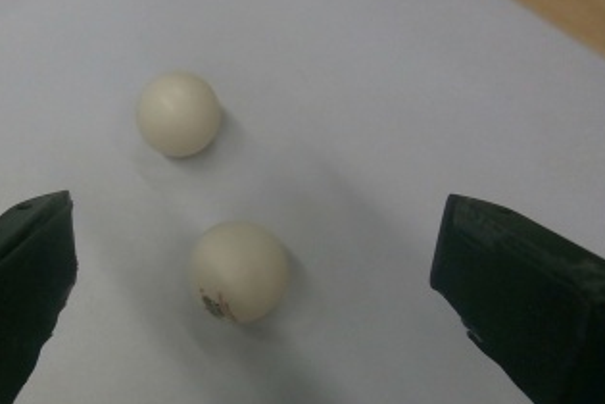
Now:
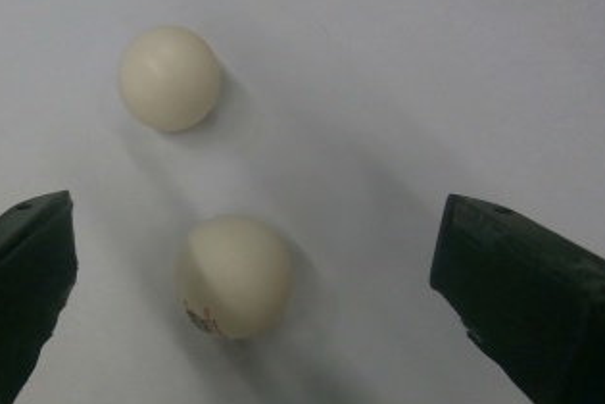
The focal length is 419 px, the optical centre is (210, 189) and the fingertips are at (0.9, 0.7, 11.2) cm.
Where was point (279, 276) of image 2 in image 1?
[278, 267]
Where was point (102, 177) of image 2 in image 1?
[116, 196]
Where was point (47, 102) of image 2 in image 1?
[67, 134]
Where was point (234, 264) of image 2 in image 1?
[241, 257]
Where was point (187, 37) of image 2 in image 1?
[195, 82]
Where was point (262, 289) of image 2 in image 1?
[264, 277]
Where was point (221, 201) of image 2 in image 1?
[222, 214]
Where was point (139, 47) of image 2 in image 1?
[155, 87]
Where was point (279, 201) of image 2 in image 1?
[274, 215]
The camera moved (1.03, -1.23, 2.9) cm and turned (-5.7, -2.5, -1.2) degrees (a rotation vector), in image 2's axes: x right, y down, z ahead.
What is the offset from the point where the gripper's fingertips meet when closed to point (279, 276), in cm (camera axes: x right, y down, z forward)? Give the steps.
Match in image 1: (278, 267)
Lens distortion: small
Without the rotation = (278, 267) rotated by (5.7, 2.5, 1.2) degrees = (295, 227)
Shift in y = 227 - 276 = -49 px
Pixels from centre = 227 - 189 = 38 px
Depth = (focal length × move down - pixels from centre × move ahead) / shift = (419 × (-1.23) - 38 × 2.9) / (-49) = (-515.37 - 110.2) / (-49) = -625.57 / (-49) = 12.8 cm
Right of the camera = (x - centre x) × depth / focal length = (279 - 210) × 12.8 / 419 = 2.1 cm
Down from the camera = (y - centre y) × depth / focal length = (276 - 189) × 12.8 / 419 = 2.7 cm
Offset = (right, down, depth) - fingertips = (2.1, 2.7, 12.8) - (0.9, 0.7, 11.2) = (1.2, 2.0, 1.6) cm
Would closing now pinch that exact spot? no
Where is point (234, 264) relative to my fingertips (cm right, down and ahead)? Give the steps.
Match in image 1: (241, 257)
Lens distortion: small
Without the rotation = (241, 257) rotated by (5.7, 2.5, 1.2) degrees = (258, 216)
Shift in y = 216 - 264 = -48 px
Pixels from centre = 216 - 189 = 27 px
Depth = (focal length × move down - pixels from centre × move ahead) / shift = (419 × (-1.23) - 27 × 2.9) / (-48) = (-515.37 - 78.3) / (-48) = -593.67 / (-48) = 12.4 cm
Right of the camera = (x - centre x) × depth / focal length = (234 - 210) × 12.4 / 419 = 0.7 cm
Down from the camera = (y - centre y) × depth / focal length = (264 - 189) × 12.4 / 419 = 2.2 cm
Offset = (right, down, depth) - fingertips = (0.7, 2.2, 12.4) - (0.9, 0.7, 11.2) = (-0.2, 1.5, 1.2) cm
Would closing now pinch that exact spot? no
